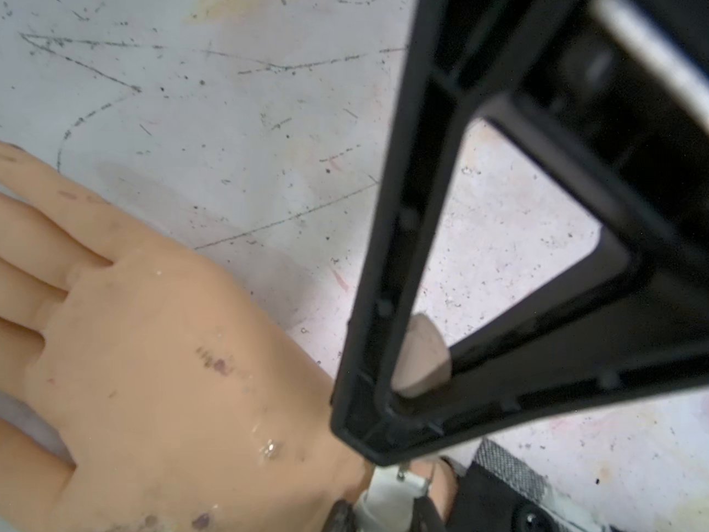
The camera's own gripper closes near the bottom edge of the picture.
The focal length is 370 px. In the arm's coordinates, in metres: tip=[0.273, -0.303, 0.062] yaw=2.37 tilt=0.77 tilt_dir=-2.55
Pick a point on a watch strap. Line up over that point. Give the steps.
Watch strap: at (388, 505)
Where the gripper would land: (384, 521)
Error right in the image ≈ 0.000 m
Error up in the image ≈ 0.004 m
Image right, in the arm's axes = (cos(yaw), sin(yaw)) = (cos(2.37), sin(2.37)) = (-0.717, 0.697)
Image up, in the arm's axes = (-sin(yaw), cos(yaw)) = (-0.697, -0.717)
Move = error right × image right + error up × image up = 0.000 × (-0.717, 0.697) + 0.004 × (-0.697, -0.717) = (-0.003, -0.003) m
New position = tip + move = (0.273, -0.303) + (-0.003, -0.003) = (0.270, -0.306) m
Distance to move = √((-0.003)² + (-0.003)²) = 0.004 m
Lined up before moving (within 0.02 m)? 0.004 < 0.02, so yes
